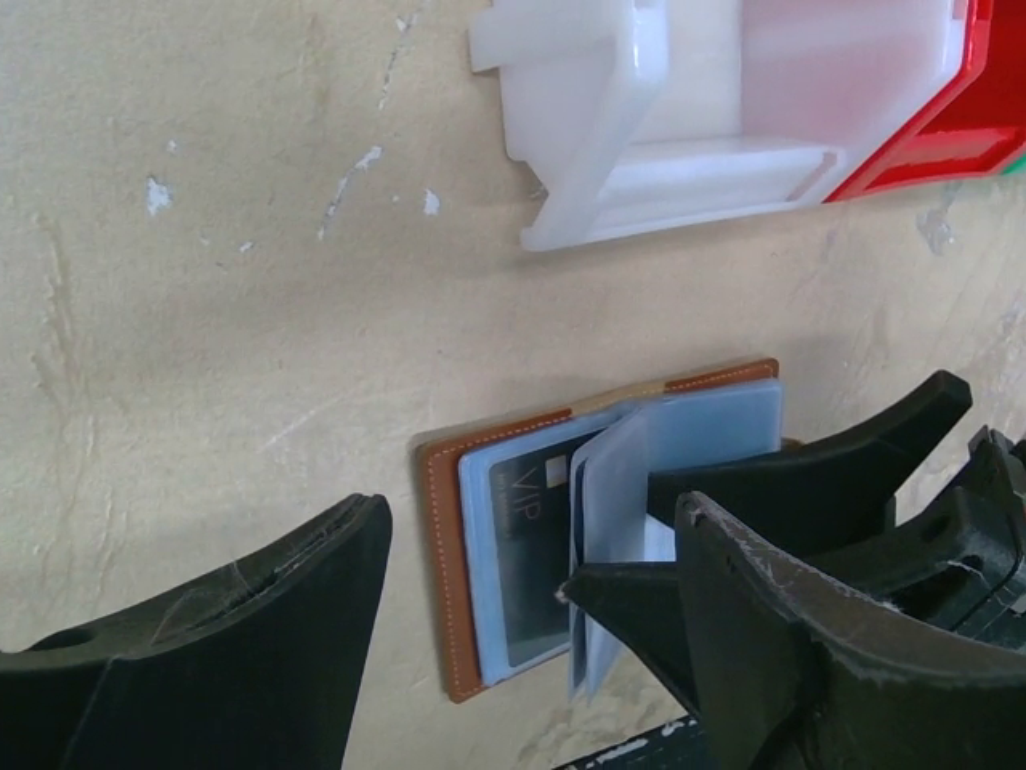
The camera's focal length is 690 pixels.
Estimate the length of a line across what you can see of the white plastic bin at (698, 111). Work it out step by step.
Actual size ~ 12.3 cm
Edges: (505, 125), (901, 125)
Apparent size = 901 - 505 = 396 px
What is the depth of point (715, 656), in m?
0.112
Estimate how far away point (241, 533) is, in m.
0.198
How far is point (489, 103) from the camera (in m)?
0.206
